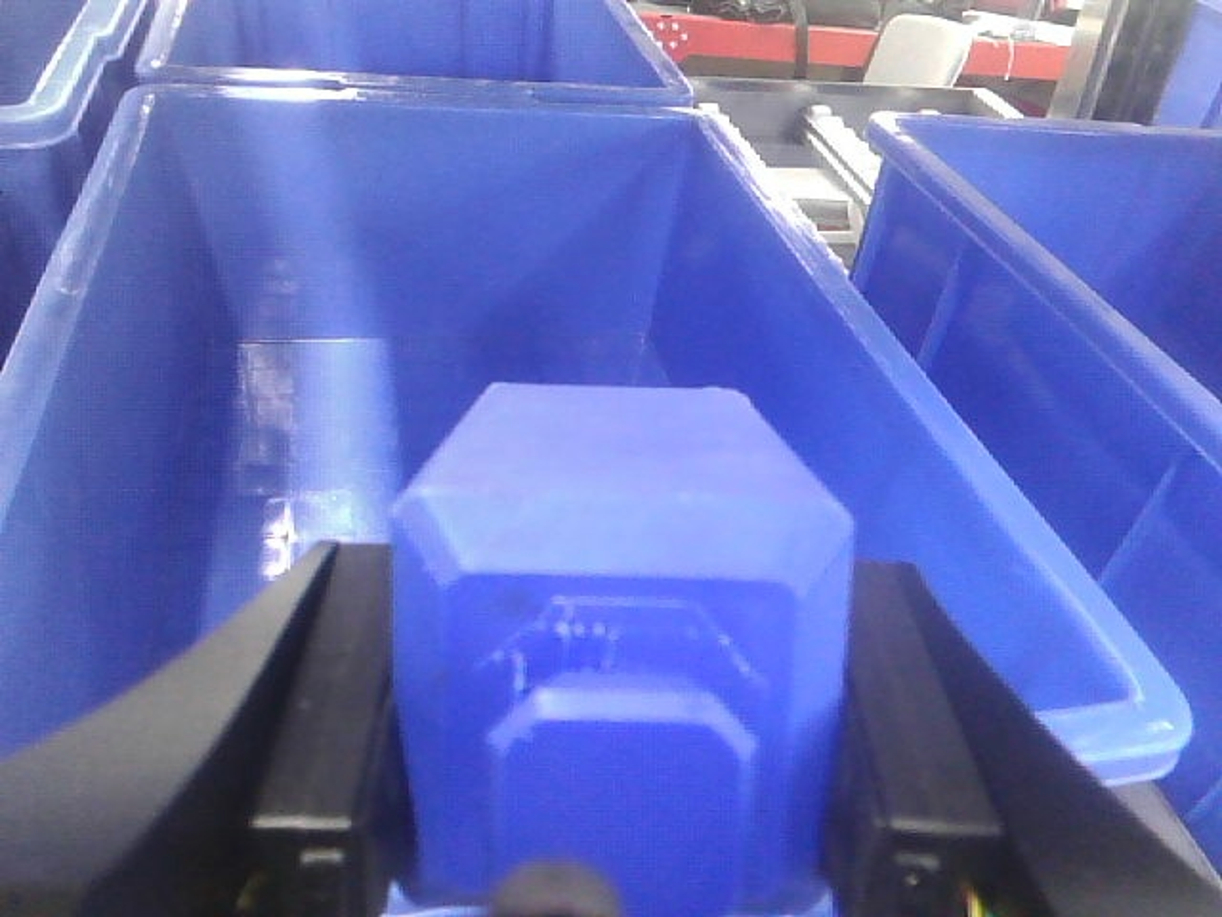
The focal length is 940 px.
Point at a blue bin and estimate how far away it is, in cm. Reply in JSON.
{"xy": [545, 48], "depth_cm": 99.3}
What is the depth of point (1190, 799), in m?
0.41
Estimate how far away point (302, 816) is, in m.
0.08
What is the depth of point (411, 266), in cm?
62.0
